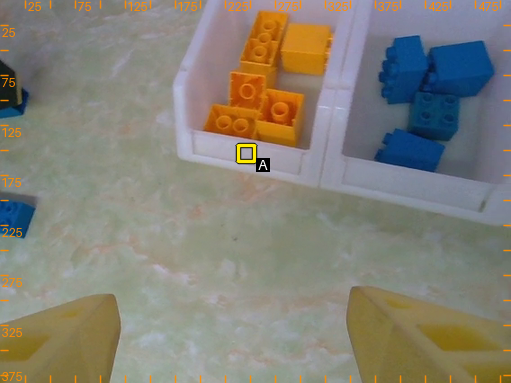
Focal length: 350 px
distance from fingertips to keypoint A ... 192 mm
